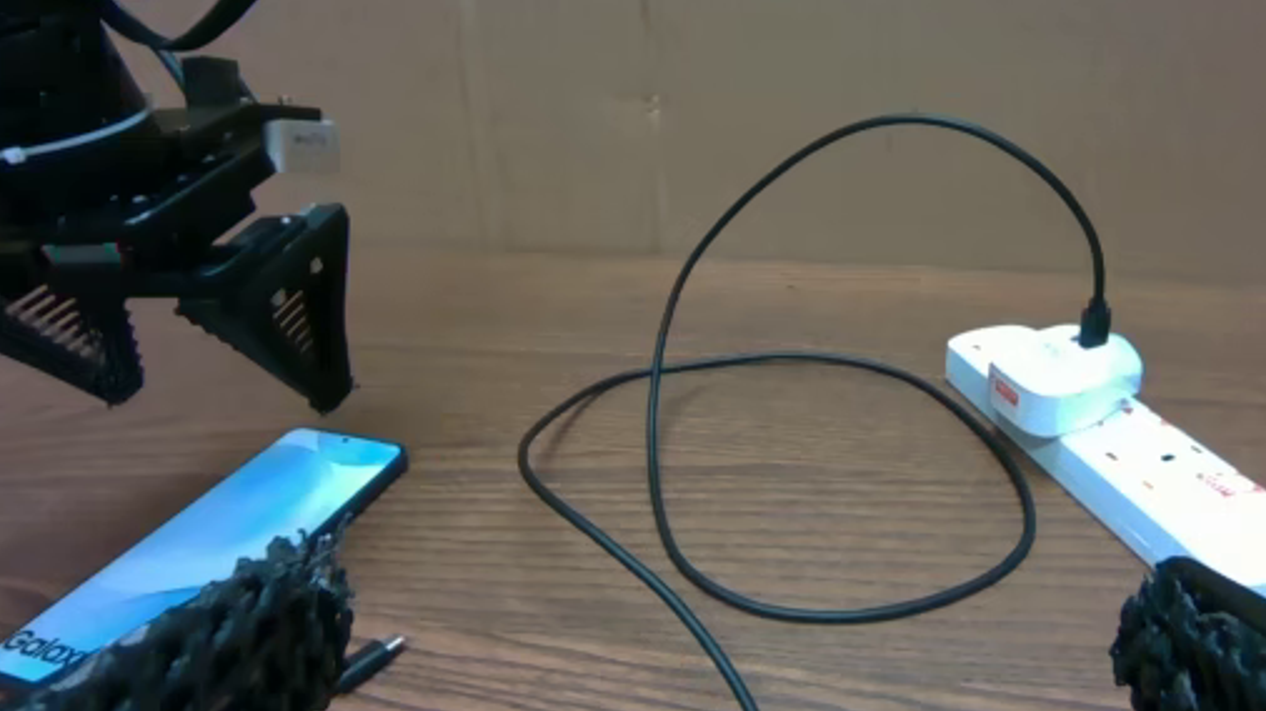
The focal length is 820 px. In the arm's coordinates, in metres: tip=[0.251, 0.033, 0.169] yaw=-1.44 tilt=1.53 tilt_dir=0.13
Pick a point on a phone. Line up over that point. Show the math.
Phone: pixel (319, 476)
Spot straight below the gripper: below the image
Gap right in the image ≈ -0.214 m
Gap up in the image ≈ 0.240 m
Image right, in the arm's axes = (cos(yaw), sin(yaw)) = (cos(-1.44), sin(-1.44)) = (0.130, -0.991)
Image up, in the arm's axes = (-sin(yaw), cos(yaw)) = (0.991, 0.130)
Move = gap right × image right + gap up × image up = -0.214 × (0.130, -0.991) + 0.240 × (0.991, 0.130) = (0.210, 0.243) m
Goal = tip + move = (0.251, 0.033) + (0.210, 0.243) = (0.461, 0.276) m
Length of the move = √(0.210² + 0.243²) = 0.321 m
Lined up before moving (within 0.02 m)? 0.321 ≥ 0.02, so no
